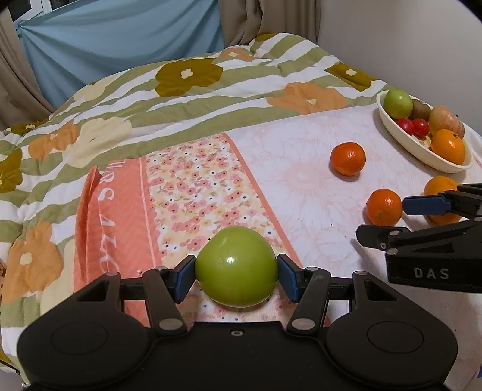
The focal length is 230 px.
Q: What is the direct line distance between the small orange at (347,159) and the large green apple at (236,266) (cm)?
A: 16.2 centimeters
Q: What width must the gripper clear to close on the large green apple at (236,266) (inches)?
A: 2.0 inches
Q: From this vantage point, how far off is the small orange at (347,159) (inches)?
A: 8.1 inches
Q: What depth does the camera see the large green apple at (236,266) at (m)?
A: 0.125 meters
